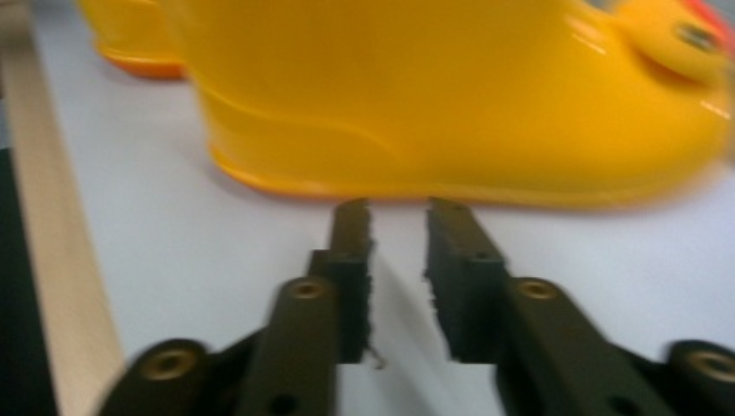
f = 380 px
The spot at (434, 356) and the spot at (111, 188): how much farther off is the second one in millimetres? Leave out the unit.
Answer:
47
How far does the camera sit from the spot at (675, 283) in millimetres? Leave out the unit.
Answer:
129
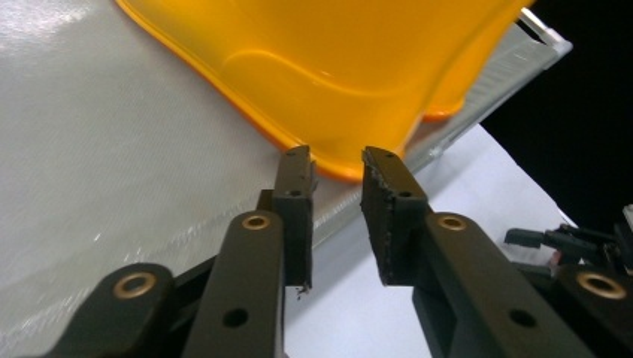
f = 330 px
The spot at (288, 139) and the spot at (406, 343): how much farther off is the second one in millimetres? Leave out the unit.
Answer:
144
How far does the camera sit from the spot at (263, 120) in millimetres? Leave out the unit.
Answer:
180
